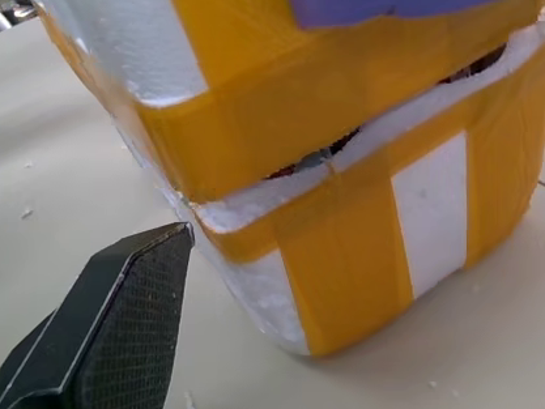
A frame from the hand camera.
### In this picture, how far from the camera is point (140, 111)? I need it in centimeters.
About 12.7 centimeters.

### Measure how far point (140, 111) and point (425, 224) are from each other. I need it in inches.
About 4.9 inches.

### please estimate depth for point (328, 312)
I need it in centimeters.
About 20.1 centimeters.

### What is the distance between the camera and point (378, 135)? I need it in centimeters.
About 16.6 centimeters.

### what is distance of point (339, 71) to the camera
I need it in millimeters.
About 134 millimeters.

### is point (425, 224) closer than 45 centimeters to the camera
Yes.

